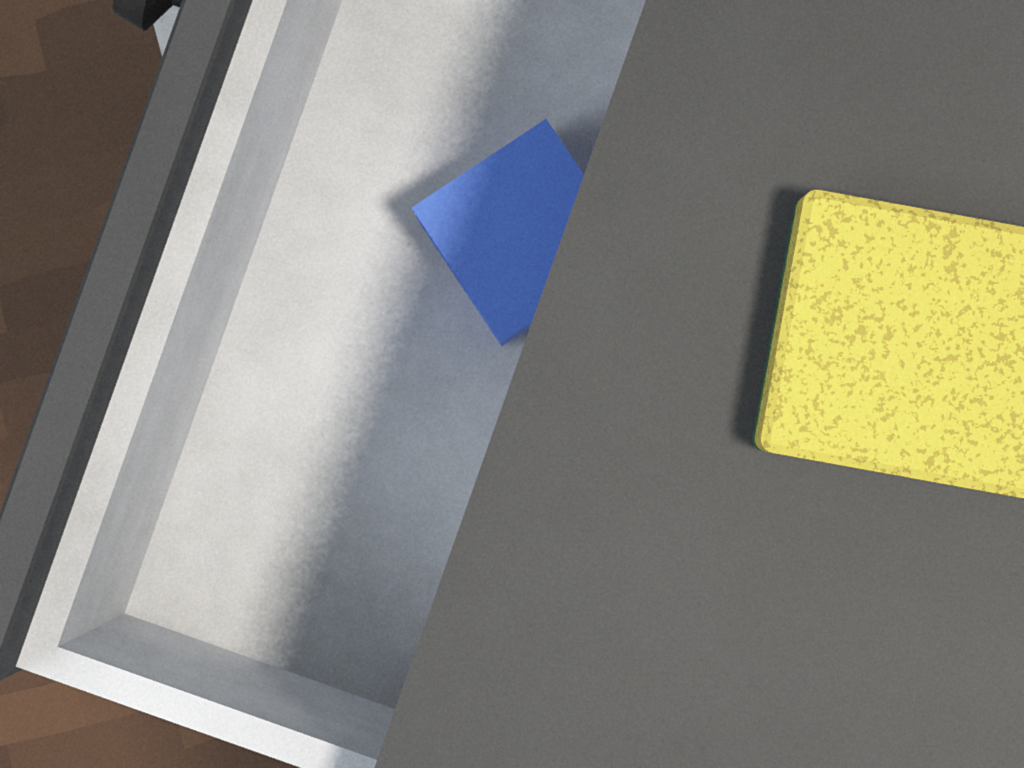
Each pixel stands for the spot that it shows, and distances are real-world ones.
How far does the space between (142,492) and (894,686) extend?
22.0cm

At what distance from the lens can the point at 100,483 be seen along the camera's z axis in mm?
693

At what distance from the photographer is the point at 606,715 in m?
0.65

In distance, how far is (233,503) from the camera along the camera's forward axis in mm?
814

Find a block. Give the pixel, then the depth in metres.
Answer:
(505, 226), 0.771 metres

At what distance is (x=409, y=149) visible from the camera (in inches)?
32.12

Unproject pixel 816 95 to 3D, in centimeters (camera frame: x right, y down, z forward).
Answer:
(7.1, -6.7, 65.1)

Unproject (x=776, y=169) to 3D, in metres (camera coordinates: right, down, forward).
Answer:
(0.061, -0.050, 0.651)

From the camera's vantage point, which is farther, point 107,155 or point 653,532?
point 107,155

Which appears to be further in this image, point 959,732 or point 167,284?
point 167,284

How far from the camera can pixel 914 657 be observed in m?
0.65

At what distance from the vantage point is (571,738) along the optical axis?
2.130 ft

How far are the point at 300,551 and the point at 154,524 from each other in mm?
43

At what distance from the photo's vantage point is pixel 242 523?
0.81 m

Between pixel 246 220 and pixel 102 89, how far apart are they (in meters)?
1.01

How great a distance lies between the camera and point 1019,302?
625 mm

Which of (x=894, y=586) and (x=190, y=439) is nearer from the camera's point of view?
(x=894, y=586)

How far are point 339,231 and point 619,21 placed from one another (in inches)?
4.01
